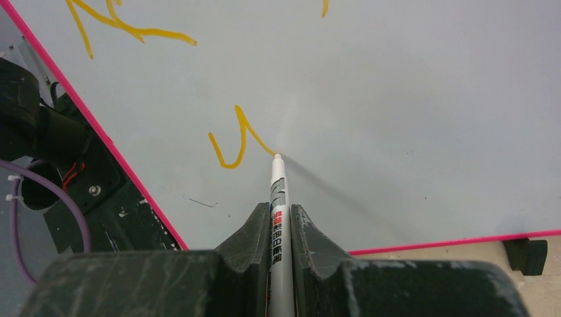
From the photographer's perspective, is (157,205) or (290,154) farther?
(157,205)

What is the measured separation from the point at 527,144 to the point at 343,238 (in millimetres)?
148

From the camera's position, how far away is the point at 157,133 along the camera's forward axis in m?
0.199

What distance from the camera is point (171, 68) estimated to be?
0.561ft

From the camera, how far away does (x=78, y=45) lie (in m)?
0.166

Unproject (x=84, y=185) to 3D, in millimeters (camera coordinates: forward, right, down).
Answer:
(370, -263, 30)

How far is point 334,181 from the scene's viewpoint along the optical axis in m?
0.215

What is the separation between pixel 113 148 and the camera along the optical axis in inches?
8.26

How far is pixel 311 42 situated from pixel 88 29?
12.6 cm

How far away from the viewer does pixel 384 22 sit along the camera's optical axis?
150 mm

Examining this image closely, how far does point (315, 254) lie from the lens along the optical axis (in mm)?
80

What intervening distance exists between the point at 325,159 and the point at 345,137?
22 mm

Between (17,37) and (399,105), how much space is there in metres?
0.661

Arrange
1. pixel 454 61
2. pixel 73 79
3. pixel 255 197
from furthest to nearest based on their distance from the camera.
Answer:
pixel 255 197 → pixel 73 79 → pixel 454 61

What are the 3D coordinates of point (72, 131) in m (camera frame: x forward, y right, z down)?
(0.366, -0.275, -0.040)

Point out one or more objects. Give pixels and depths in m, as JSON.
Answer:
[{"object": "slim white marker", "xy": [278, 198], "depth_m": 0.137}]

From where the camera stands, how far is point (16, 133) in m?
0.294

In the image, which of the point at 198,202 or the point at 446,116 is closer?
the point at 446,116
